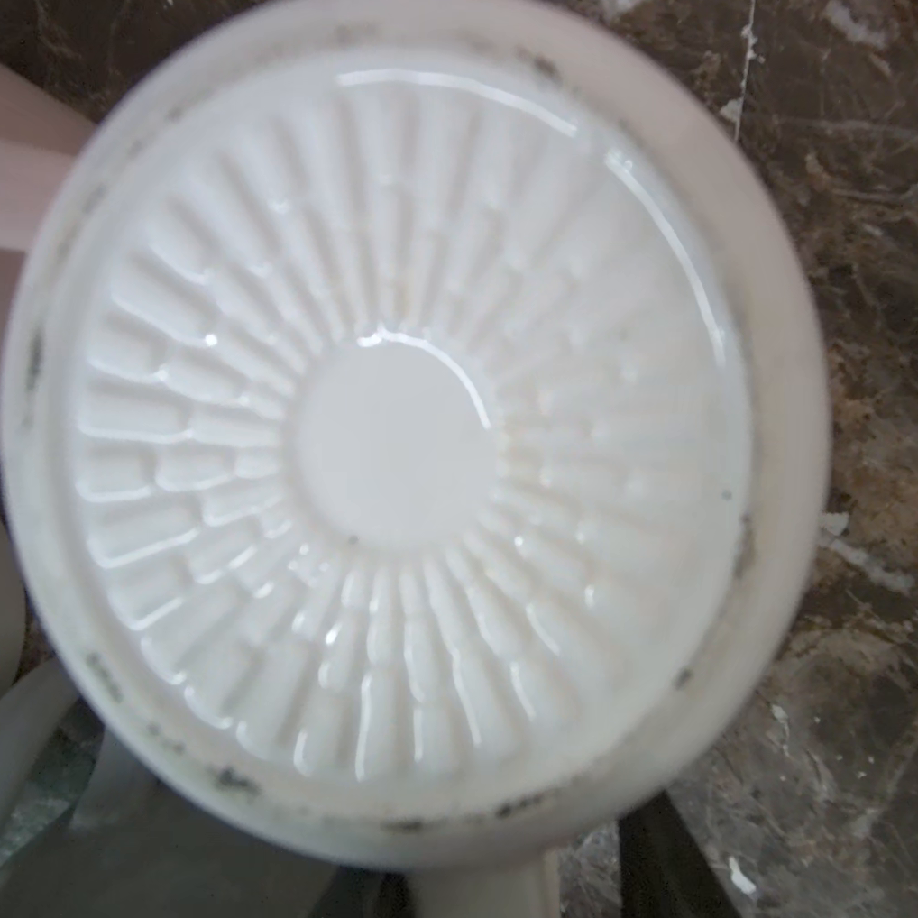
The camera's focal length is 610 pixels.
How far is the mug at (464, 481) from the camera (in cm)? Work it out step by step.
True size ≈ 8.6 cm
Edge pixels: (44, 220), (764, 668)
Size in the image = √((764 - 44)² + (668 - 220)²) = 848 px
Depth = focal length · true size / size in the image = 610 · 8.6 / 848 = 6.2 cm
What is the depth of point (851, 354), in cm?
14.3
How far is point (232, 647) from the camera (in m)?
0.06
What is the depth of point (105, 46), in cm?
14.5
